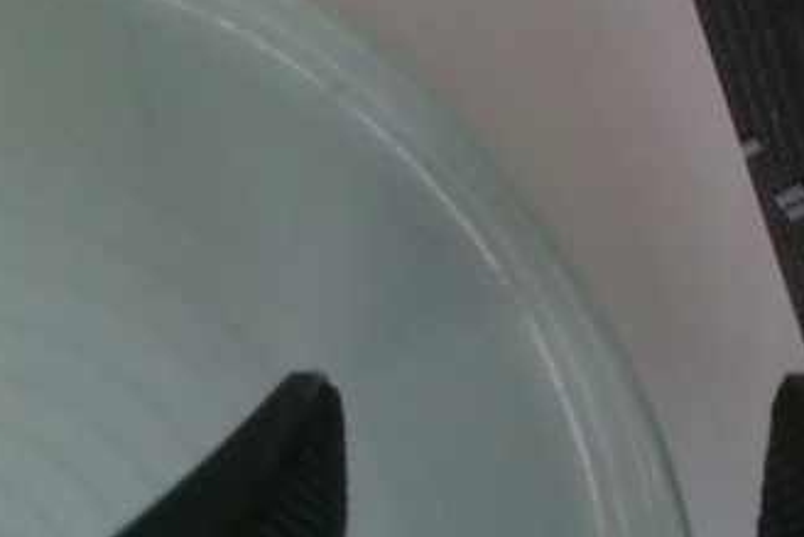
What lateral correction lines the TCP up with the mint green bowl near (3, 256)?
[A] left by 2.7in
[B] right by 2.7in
[A] left by 2.7in
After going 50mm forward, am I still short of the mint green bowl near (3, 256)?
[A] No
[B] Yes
[A] No
